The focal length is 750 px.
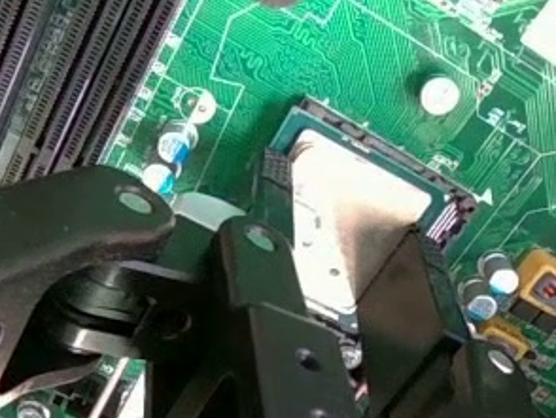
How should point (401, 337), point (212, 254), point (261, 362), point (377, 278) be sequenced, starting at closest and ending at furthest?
point (261, 362) → point (212, 254) → point (401, 337) → point (377, 278)

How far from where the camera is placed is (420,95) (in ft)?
0.481

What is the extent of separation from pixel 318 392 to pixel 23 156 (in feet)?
0.304

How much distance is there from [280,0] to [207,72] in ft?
0.064

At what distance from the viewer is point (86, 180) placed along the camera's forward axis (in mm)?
108

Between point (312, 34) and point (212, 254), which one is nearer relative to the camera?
point (212, 254)

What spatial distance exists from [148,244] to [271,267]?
0.018 m

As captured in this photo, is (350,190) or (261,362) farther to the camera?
(350,190)

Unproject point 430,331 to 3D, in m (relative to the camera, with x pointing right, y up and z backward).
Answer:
(0.026, -0.021, -0.126)

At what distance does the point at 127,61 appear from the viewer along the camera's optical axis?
14.2 cm

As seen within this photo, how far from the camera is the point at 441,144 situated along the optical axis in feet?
0.500

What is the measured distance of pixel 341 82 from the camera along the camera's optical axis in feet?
0.485

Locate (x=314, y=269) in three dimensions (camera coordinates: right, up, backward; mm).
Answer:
(8, -12, -152)

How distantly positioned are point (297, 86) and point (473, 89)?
0.113 feet

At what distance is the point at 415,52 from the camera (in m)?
0.145

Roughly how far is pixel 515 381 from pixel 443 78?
2.36 inches

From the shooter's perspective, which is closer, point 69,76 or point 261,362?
point 261,362

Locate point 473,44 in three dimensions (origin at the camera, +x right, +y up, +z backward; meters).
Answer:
(0.037, 0.031, -0.144)

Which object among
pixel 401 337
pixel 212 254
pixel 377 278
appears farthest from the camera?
pixel 377 278

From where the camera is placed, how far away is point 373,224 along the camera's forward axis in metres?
0.153

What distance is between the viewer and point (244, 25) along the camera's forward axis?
144mm

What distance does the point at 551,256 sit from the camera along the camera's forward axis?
159mm

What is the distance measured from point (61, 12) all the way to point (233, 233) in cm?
6.1
